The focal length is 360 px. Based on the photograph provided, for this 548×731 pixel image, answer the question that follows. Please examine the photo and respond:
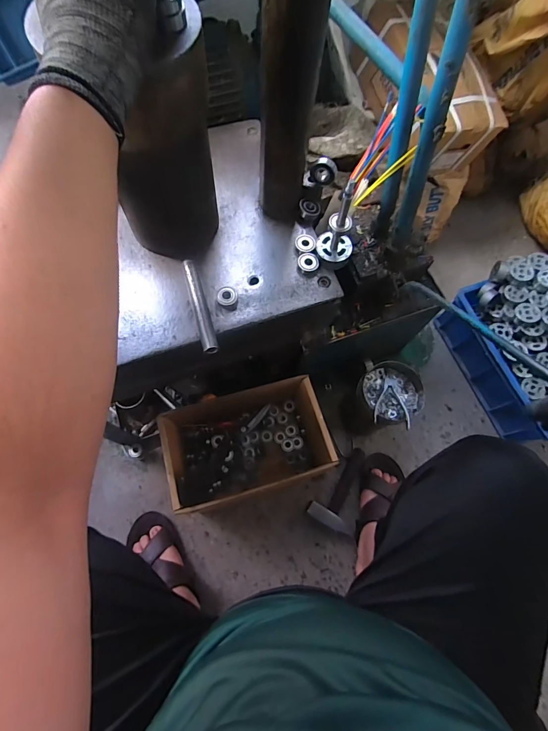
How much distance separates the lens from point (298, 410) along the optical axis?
34.12 inches

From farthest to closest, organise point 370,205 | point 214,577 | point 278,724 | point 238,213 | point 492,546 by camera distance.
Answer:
point 214,577, point 370,205, point 238,213, point 492,546, point 278,724

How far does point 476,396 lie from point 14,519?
1057 millimetres

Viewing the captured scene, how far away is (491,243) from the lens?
1.184 meters

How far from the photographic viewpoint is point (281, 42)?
0.355 metres

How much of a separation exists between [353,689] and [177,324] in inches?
16.91

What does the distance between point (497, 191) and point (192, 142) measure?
1226 millimetres

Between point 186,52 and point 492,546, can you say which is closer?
point 186,52

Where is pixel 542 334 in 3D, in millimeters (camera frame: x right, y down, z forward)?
(628, -72, 839)

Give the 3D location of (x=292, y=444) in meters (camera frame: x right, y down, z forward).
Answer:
(0.043, 0.185, 0.847)

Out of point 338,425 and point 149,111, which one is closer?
point 149,111

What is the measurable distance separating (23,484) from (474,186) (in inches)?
56.61

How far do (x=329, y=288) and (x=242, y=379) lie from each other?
1.111 ft

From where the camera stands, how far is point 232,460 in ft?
2.699

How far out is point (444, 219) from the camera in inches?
41.93

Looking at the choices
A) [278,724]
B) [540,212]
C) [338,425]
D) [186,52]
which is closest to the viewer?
[278,724]

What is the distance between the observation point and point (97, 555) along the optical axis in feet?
1.323

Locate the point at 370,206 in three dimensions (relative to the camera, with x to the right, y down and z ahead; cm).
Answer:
(19.0, -31.2, 70.4)

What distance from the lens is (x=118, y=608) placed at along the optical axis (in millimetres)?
385

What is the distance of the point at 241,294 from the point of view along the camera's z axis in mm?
512

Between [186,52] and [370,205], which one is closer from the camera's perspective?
[186,52]

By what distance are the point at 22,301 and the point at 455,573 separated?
0.464 m

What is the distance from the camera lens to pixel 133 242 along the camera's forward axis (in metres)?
0.539
